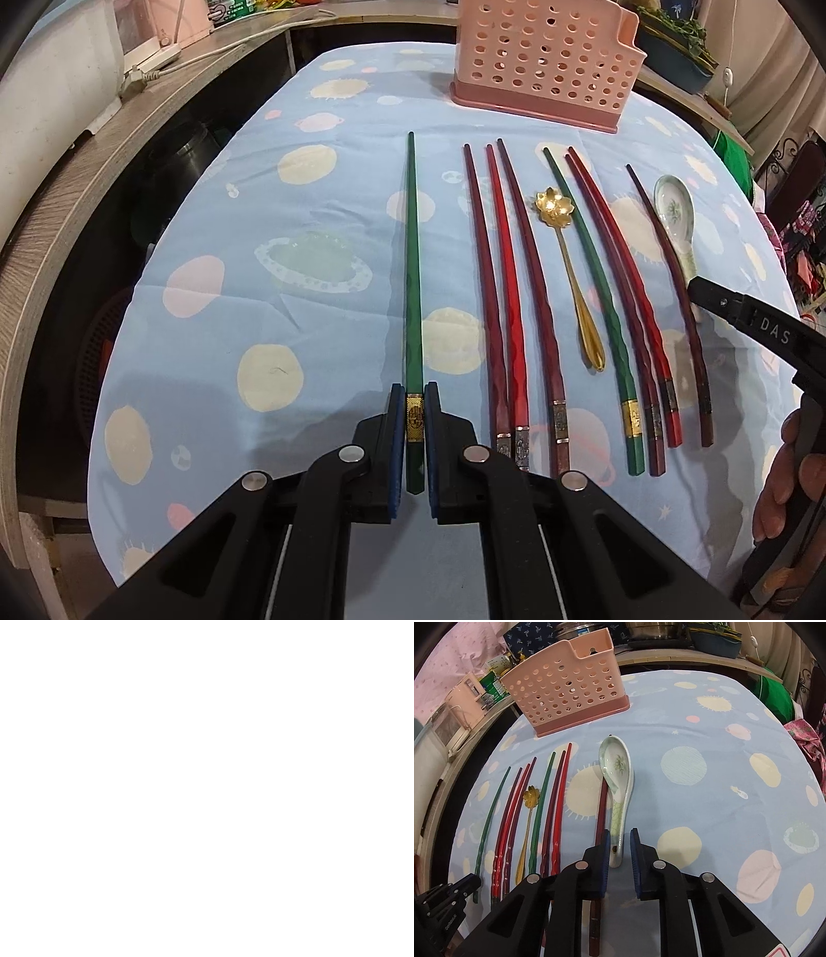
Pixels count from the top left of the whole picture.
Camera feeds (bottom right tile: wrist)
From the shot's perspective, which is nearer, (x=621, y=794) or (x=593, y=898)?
(x=593, y=898)

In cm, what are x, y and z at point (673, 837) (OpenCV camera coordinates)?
(4.2, 3.3, 11.9)

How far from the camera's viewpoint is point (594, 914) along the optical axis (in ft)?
0.33

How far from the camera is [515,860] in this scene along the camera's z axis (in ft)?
0.47

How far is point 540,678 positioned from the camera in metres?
0.17

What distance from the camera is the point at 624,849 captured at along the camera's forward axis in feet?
0.41

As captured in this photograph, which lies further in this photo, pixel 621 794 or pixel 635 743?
pixel 635 743

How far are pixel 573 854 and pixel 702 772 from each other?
143mm

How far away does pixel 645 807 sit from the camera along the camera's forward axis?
138mm

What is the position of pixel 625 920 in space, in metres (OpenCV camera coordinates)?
(0.004, 0.095, 0.094)

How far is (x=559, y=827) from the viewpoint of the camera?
0.15 metres

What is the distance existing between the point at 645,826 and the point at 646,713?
0.17m

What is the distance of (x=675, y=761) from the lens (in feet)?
0.50

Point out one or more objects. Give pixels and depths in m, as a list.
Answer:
- ceramic spoon (619, 787): 0.149 m

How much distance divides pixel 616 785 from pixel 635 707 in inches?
6.13

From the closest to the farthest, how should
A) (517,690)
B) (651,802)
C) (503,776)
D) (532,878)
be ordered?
(532,878) < (651,802) < (517,690) < (503,776)

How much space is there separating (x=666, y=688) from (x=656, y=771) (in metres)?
0.21

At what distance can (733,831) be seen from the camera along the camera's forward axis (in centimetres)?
10.5
